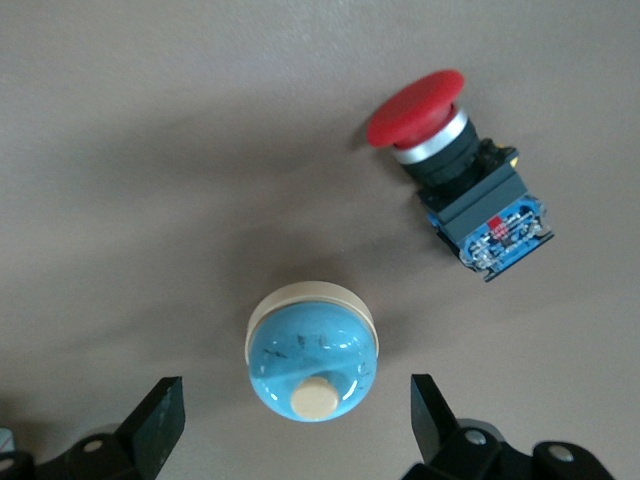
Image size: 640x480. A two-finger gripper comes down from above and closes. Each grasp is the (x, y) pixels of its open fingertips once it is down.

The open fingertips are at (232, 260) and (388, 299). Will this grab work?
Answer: No

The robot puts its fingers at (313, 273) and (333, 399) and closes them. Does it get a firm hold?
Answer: Yes

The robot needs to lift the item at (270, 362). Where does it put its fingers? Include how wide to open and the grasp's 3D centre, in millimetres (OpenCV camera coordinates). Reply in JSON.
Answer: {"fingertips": [[242, 307], [386, 350]], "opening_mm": 72, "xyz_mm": [-2, 41, 181]}

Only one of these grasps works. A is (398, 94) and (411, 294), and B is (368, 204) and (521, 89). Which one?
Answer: B

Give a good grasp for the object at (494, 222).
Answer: [[392, 219], [517, 124]]

